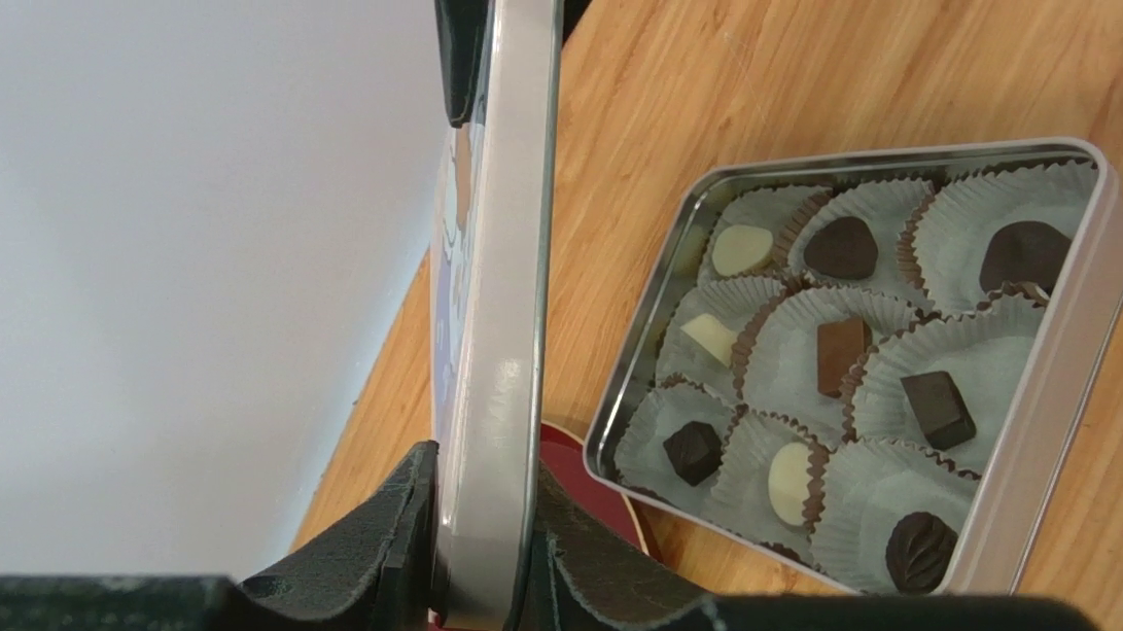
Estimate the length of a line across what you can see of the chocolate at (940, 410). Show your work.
Actual size ≈ 3.0 cm
Edge pixels: (925, 374), (955, 445)
Size in the image = √((955 - 925)² + (445 - 374)²) = 77 px
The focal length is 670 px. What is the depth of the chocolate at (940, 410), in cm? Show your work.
Depth = focal length · actual size / size in the image = 670 · 3.0 / 77 = 26.1 cm
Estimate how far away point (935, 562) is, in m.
0.249
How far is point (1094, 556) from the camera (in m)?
0.233
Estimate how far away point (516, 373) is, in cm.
10.5
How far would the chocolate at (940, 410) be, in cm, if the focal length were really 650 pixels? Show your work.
Depth = focal length · actual size / size in the image = 650 · 3.0 / 77 = 25.3 cm
